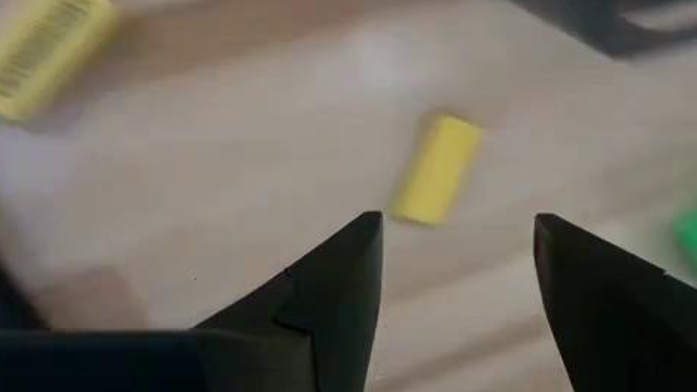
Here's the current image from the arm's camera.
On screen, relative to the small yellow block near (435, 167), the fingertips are lower.
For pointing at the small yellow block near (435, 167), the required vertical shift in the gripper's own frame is down.
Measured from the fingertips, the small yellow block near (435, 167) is 12 cm away.
